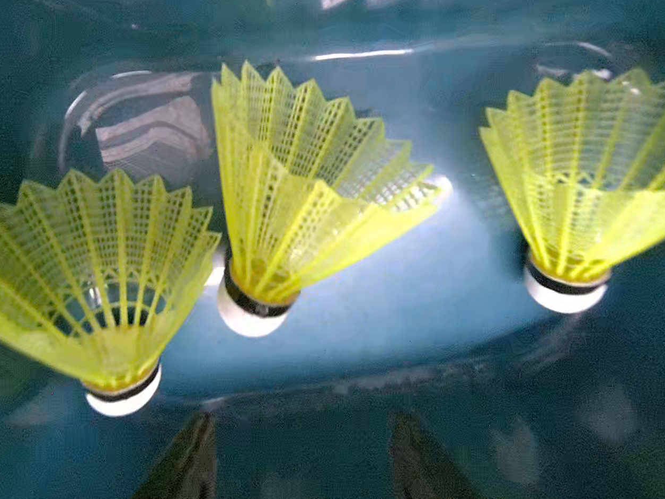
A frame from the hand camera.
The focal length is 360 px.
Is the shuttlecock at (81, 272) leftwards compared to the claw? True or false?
True

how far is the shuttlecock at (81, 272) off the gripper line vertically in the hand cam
Roughly 23 mm up.

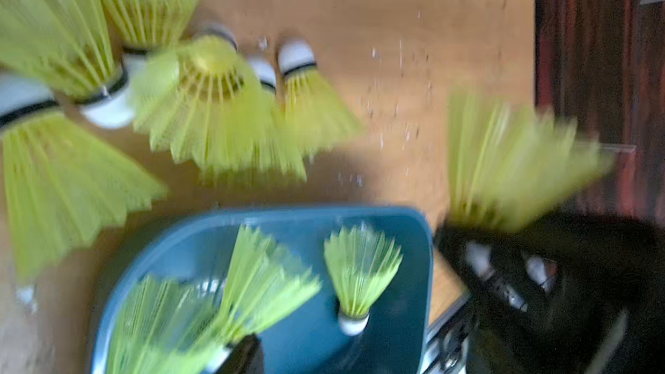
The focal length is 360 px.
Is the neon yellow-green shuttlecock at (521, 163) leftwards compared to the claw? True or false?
False

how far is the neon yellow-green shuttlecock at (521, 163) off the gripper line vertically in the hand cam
Roughly 14 mm up.

